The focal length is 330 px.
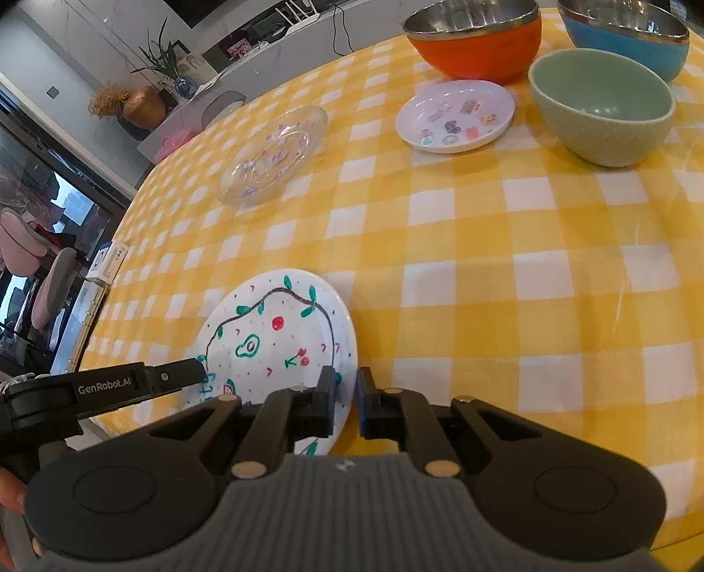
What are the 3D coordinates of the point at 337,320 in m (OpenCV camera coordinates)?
(-0.005, 0.012, 0.169)

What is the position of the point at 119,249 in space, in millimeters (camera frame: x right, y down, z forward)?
(-375, -77, 446)

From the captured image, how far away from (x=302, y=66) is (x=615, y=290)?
1721mm

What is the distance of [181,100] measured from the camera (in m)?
1.708

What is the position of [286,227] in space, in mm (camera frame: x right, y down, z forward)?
(-48, -54, 254)

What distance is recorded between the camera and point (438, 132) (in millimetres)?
219

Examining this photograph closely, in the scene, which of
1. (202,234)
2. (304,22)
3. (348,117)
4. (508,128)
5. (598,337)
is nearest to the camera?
(598,337)

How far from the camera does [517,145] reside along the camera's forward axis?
0.597 feet

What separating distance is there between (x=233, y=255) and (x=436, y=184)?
17.6 cm

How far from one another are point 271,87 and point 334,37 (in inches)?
18.35

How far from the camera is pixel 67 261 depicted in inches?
45.92

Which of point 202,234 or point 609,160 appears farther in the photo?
point 202,234

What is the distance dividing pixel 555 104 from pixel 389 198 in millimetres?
125

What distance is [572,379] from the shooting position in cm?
11.5

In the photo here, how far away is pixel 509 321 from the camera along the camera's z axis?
5.56 inches

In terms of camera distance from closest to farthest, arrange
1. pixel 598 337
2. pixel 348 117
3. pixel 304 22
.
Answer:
pixel 598 337 < pixel 348 117 < pixel 304 22

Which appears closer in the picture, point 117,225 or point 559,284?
point 559,284

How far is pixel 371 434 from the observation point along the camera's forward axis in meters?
0.091

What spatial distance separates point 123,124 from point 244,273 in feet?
8.242

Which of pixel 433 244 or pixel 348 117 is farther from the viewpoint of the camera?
pixel 348 117

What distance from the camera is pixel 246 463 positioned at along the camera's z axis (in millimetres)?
56

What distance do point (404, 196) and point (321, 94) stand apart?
0.251m

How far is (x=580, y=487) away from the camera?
42 millimetres
